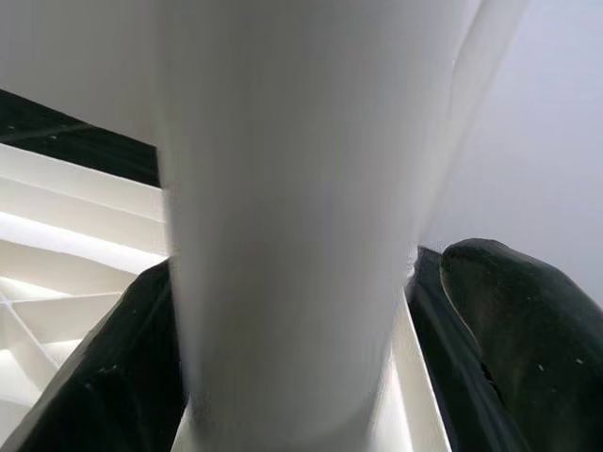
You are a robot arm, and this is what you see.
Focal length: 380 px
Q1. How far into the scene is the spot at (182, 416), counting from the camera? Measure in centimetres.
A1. Around 6.8 centimetres.

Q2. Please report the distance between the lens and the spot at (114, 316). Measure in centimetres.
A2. I'd estimate 6.6 centimetres.

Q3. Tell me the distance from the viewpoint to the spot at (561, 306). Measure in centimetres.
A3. Roughly 6.2 centimetres.

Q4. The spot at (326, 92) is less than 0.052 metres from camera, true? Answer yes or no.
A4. no

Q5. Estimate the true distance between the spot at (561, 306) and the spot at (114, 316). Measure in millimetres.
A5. Best guess: 75 millimetres.

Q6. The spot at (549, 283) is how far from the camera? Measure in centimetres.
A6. 6.5 centimetres or so.

